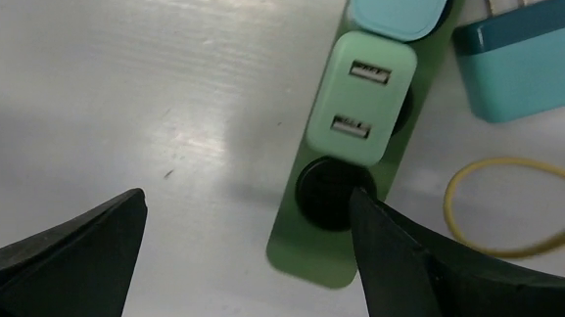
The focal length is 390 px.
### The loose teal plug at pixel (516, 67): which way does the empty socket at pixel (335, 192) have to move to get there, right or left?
right

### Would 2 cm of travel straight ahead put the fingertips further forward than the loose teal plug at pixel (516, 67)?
no

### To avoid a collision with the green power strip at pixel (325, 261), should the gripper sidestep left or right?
left

